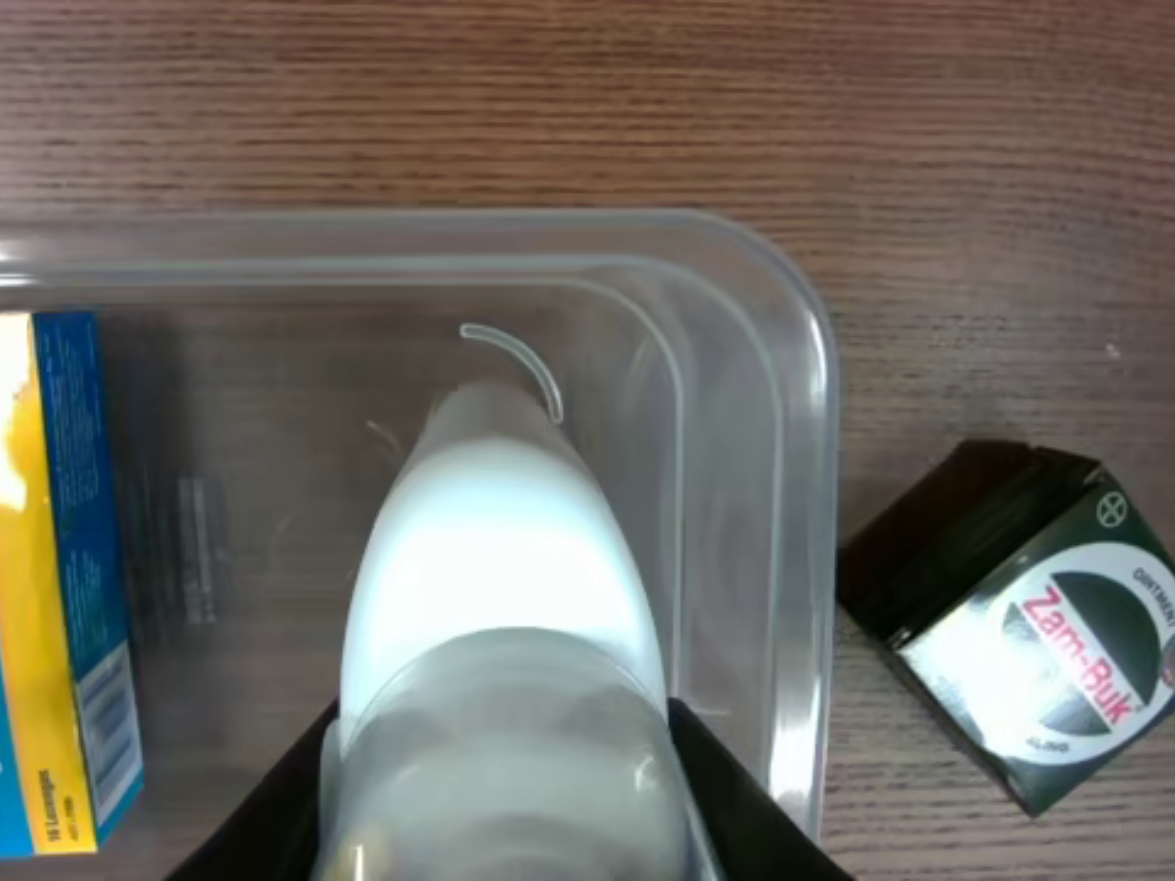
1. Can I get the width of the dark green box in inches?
2.5
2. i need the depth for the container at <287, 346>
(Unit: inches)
7.1
